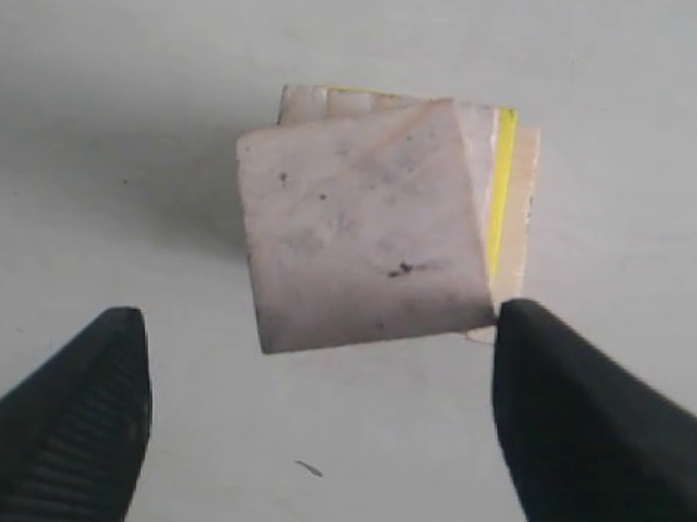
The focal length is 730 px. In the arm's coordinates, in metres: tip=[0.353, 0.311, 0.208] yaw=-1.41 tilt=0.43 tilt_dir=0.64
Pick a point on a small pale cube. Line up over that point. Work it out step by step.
Small pale cube: at (361, 226)
Where the gripper would land: (322, 356)
Gap right in the image: about 0.006 m
Gap up in the image: about 0.022 m
Image right, in the arm's axes = (cos(yaw), sin(yaw)) = (cos(-1.41), sin(-1.41)) = (0.160, -0.987)
Image up, in the arm's axes = (-sin(yaw), cos(yaw)) = (0.987, 0.160)
Move = gap right * image right + gap up * image up = 0.006 * (0.160, -0.987) + 0.022 * (0.987, 0.160) = (0.023, -0.002) m
Goal = tip + move = (0.353, 0.311) + (0.023, -0.002) = (0.376, 0.309) m
Distance to move = sqrt(0.023^2 + (-0.002)^2) = 0.023 m
Lined up before the move (within 0.02 m)? 0.023 >= 0.02, so no
